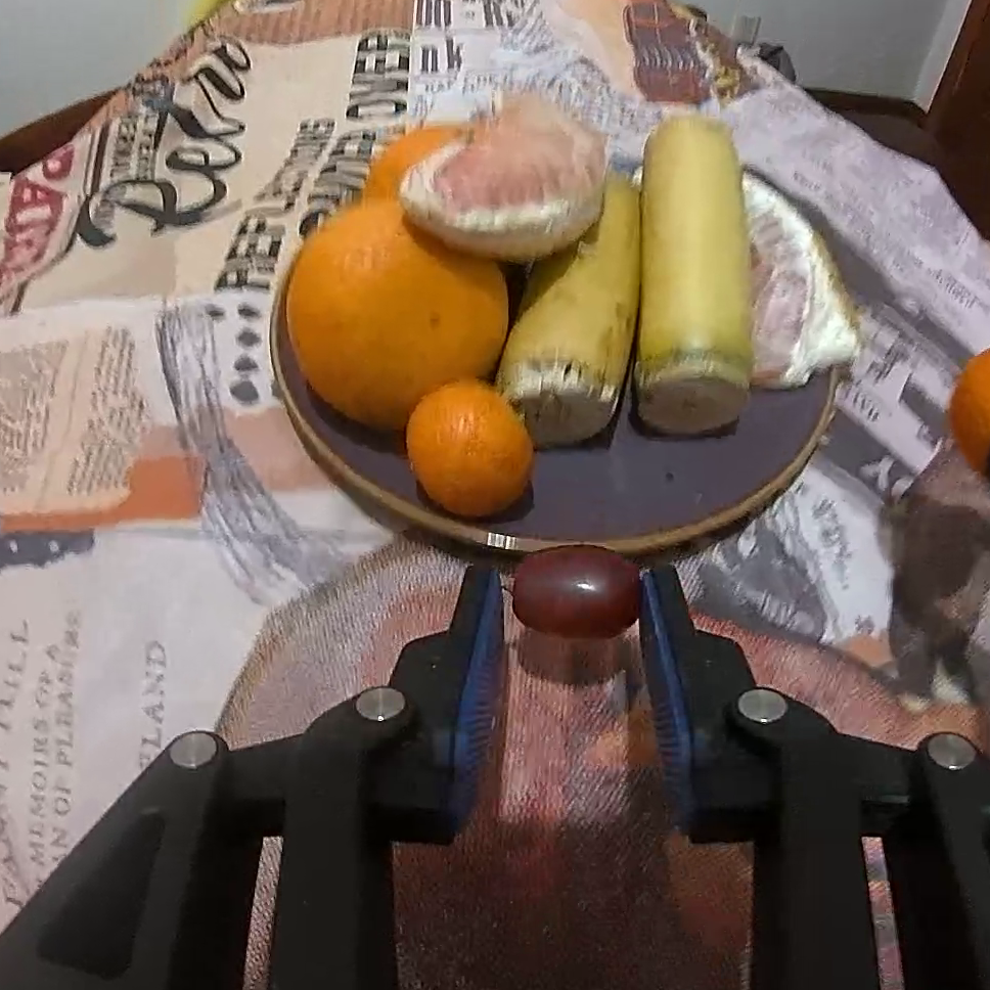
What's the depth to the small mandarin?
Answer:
14.4 cm
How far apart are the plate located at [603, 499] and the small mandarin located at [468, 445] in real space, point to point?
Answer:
4.7 cm
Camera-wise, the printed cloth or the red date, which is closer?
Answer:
the red date
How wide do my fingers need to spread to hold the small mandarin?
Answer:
2.9 cm
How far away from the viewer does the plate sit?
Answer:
17.4 cm
